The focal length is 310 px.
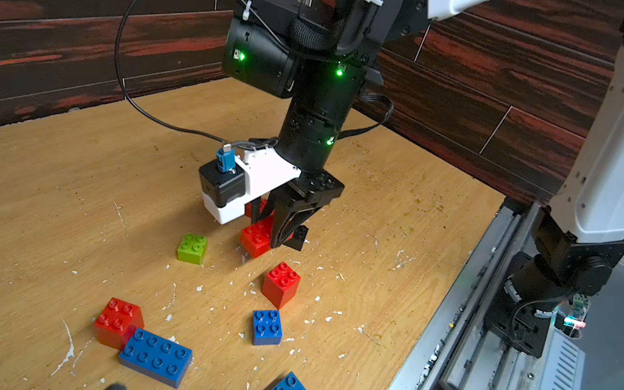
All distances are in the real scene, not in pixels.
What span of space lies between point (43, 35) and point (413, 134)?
31.87 inches

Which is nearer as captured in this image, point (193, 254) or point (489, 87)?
point (193, 254)

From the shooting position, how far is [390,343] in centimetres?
39.2

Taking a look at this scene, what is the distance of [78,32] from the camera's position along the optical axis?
1.703 feet

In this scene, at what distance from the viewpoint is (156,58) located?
66.0 centimetres

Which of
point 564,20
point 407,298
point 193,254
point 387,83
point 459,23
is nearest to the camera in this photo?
point 193,254

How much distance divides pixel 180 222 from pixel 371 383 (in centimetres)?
31.7

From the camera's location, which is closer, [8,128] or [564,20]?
[8,128]

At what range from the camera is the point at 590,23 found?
0.621 meters

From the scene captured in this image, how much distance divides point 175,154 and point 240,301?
0.303 metres

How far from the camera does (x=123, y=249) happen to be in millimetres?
375

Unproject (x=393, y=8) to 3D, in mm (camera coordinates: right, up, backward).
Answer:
(56, 123, -241)

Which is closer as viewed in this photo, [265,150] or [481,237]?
[265,150]

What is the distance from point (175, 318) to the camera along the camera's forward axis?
0.330 meters

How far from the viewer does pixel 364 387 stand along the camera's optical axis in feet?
1.118

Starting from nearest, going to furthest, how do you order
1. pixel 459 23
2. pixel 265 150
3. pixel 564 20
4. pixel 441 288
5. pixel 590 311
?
pixel 265 150 → pixel 441 288 → pixel 590 311 → pixel 564 20 → pixel 459 23

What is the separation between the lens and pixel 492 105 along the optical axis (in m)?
0.746

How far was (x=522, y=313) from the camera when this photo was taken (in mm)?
462

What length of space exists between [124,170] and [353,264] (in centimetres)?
39.2

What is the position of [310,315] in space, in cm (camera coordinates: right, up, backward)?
(-0.4, -14.3, -38.6)

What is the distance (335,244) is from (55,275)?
1.232ft

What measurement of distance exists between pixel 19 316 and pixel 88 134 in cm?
33.9

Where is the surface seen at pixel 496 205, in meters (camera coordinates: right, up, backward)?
(0.374, -0.024, -0.699)
